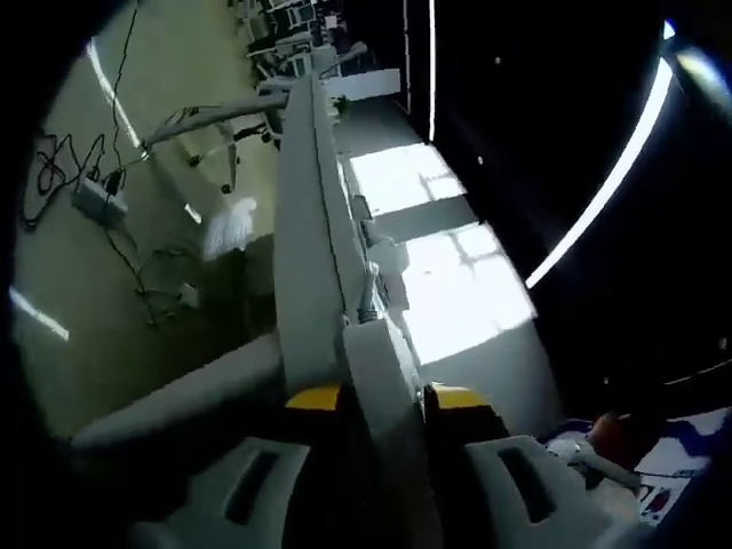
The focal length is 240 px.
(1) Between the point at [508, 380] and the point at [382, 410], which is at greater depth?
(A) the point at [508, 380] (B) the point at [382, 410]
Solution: A
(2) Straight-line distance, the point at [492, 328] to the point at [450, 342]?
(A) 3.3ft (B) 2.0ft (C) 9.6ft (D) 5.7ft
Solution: B
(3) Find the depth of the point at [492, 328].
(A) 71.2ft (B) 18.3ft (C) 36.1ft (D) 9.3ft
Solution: D
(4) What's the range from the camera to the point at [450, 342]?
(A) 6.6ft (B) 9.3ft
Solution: B
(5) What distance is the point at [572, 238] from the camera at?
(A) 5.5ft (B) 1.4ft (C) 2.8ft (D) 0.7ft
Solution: A
